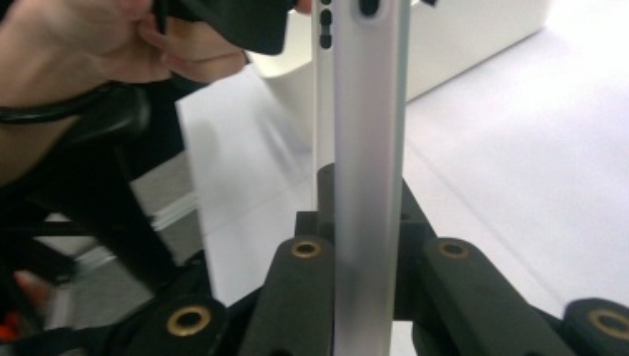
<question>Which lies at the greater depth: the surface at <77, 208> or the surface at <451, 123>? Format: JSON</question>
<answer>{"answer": "surface at <77, 208>"}</answer>
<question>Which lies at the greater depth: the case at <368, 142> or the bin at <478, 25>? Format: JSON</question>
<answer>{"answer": "bin"}</answer>
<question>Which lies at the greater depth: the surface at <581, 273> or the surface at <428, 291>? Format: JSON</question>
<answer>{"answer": "surface at <581, 273>"}</answer>
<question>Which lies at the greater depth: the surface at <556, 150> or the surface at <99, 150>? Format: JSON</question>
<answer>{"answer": "surface at <99, 150>"}</answer>
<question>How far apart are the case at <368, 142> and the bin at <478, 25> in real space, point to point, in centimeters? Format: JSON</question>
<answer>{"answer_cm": 30.7}</answer>
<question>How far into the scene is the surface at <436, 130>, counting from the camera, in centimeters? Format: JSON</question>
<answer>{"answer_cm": 31.1}</answer>
